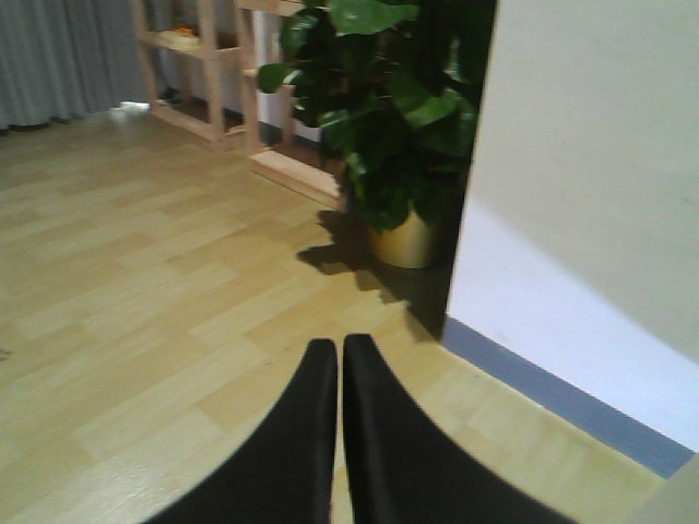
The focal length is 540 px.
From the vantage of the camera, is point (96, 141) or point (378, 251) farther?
point (96, 141)

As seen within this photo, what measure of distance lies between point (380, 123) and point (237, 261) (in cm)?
74.7

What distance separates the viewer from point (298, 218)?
2244 mm

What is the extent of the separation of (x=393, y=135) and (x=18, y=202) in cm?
164.9

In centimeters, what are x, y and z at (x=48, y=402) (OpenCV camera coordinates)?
(-70.1, 39.5, 132.8)

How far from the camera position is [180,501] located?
0.06 meters

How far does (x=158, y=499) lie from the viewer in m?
1.12

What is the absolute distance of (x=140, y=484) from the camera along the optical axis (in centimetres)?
114.7

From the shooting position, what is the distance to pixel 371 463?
7.4 cm

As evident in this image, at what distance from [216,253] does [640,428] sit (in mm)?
1415

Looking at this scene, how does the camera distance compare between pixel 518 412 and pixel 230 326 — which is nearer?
pixel 518 412

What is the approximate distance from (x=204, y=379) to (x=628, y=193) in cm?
108.2

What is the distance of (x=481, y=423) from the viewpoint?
111.3 centimetres

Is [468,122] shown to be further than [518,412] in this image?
Yes

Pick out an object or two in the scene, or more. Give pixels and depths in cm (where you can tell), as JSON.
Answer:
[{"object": "grey curtain", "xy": [54, 54], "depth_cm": 292.8}, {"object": "big green plant", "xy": [382, 98]}, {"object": "yellow pot", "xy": [406, 240], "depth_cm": 153.0}, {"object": "wooden shelf", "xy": [206, 66]}]

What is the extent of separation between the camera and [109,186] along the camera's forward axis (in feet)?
7.93

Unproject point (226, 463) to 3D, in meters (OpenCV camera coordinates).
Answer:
(-0.015, 0.030, 0.073)

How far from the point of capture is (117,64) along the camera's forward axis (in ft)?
10.54
